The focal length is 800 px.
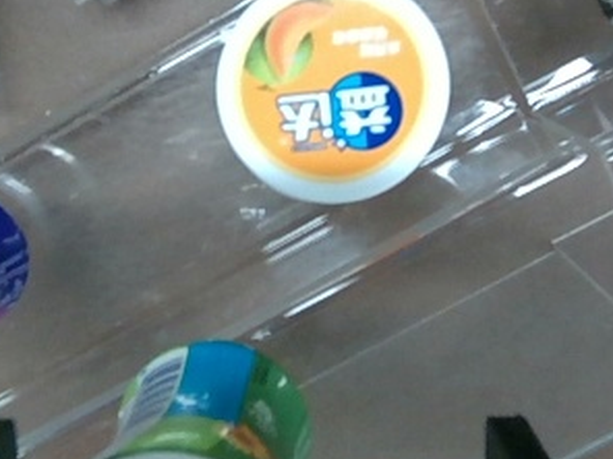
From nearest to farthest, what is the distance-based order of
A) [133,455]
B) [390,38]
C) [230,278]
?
[133,455] < [390,38] < [230,278]

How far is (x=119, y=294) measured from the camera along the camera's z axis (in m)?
0.375

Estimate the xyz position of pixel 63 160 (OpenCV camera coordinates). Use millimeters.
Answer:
(-111, -32, 362)

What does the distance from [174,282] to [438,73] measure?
22.0 centimetres

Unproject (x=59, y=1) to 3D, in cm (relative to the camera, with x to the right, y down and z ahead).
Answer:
(-11.0, -10.2, 34.6)

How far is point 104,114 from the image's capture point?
0.356 m

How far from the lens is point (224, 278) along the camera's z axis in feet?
1.221

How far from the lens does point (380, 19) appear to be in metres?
0.179

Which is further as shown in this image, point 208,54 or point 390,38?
point 208,54

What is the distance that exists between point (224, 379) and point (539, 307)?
217mm

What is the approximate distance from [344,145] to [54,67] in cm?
21.3

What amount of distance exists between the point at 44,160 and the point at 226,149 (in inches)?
3.29

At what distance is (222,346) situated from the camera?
0.215m

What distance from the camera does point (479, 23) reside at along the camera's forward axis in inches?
13.47

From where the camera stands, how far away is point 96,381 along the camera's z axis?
0.385 metres

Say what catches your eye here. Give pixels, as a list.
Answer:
- clear stepped rack (570, 216)

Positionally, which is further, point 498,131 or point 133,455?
point 498,131

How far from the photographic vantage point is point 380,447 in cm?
39.1
